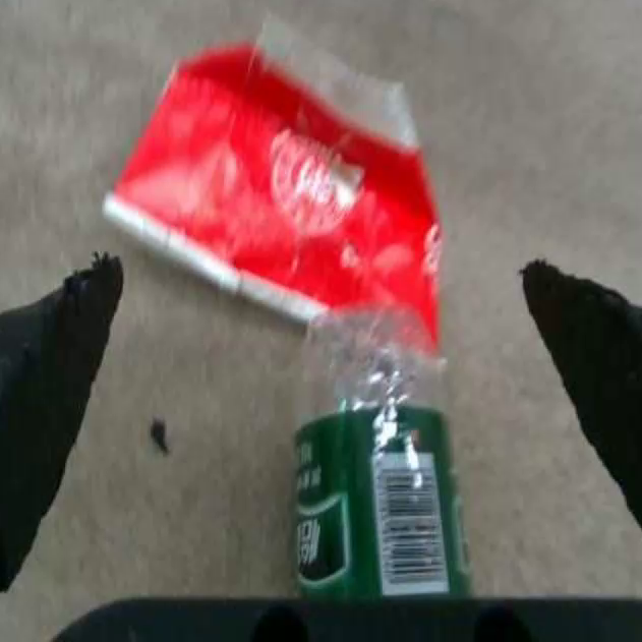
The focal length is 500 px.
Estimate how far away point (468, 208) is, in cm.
31.9
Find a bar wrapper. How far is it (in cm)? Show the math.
Location: (273, 175)
Edges: (157, 106), (439, 252)
Apparent span = √((439 − 157)² + (252 − 106)²) = 318 px
Actual span ≈ 16.1 cm
Distance = focal length × actual span / apparent span = 500 × 16.1 / 318 = 25.3 cm
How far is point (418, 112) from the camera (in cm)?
34.6
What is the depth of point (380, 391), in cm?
18.8
